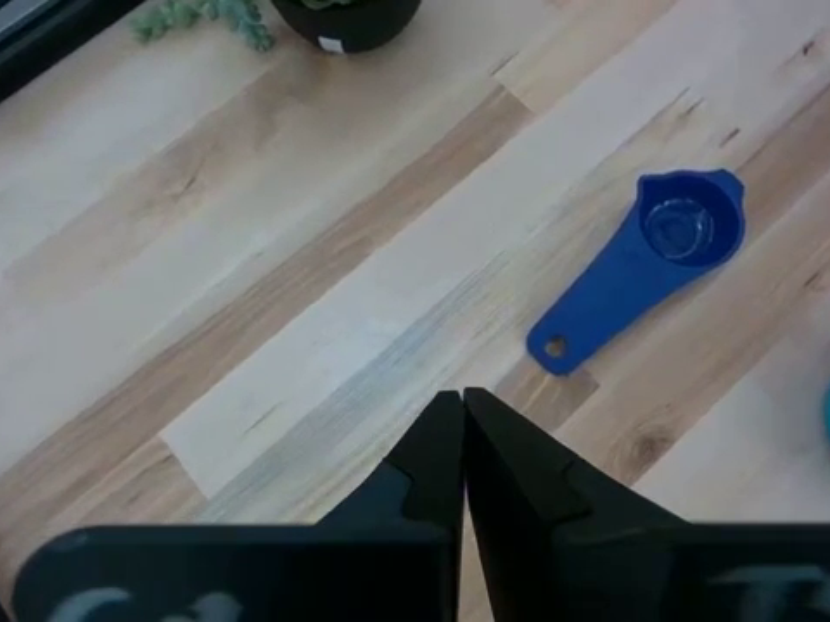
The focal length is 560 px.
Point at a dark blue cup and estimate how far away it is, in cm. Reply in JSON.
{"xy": [637, 266], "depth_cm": 27.7}
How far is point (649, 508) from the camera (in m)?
0.062
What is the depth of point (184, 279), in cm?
30.7
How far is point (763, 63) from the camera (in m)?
0.328
